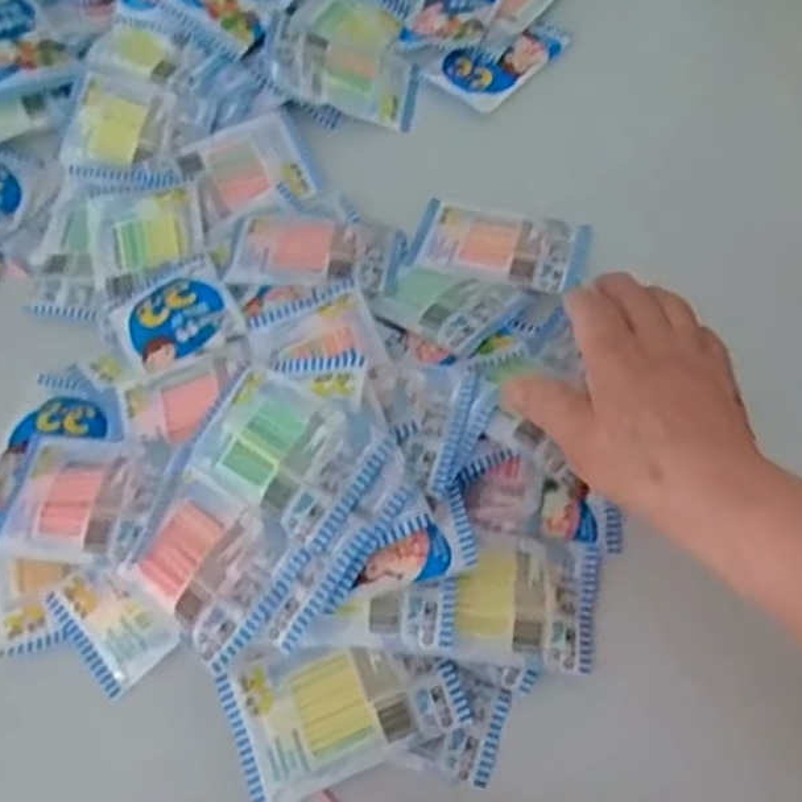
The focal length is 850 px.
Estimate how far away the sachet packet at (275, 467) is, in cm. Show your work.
Endpoints: (219, 402), (359, 497)
Actual size: about 8.1 cm
Size in the image = sqrt((359 - 219)^2 + (497 - 402)^2) = 169 px
Distance = focal length * actual size / size in the image = 850 * 8.1 / 169 = 40.7 cm
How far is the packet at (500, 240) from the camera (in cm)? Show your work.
Endpoints: (418, 228), (586, 263)
Actual size: about 10.5 cm
Size in the image = sqrt((586 - 418)^2 + (263 - 228)^2) = 172 px
Distance = focal length * actual size / size in the image = 850 * 10.5 / 172 = 51.9 cm
